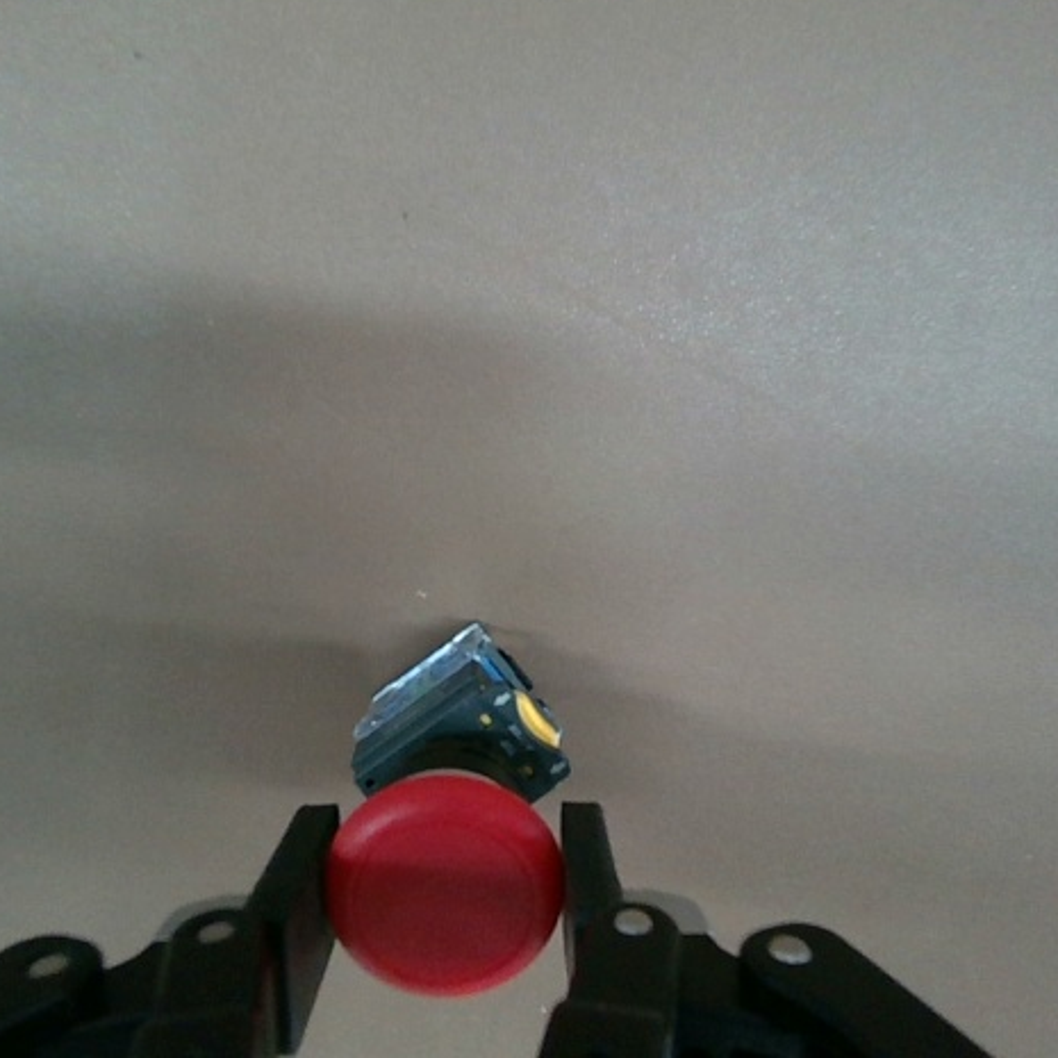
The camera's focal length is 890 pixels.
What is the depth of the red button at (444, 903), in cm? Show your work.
True size ~ 3.7 cm
Edges: (444, 774), (444, 995)
Size in pixels = 995 - 774 = 221 px
Distance = focal length * true size / size in pixels = 890 * 3.7 / 221 = 14.9 cm
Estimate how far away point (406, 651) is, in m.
0.211
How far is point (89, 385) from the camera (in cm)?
19.5
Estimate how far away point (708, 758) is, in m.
0.219
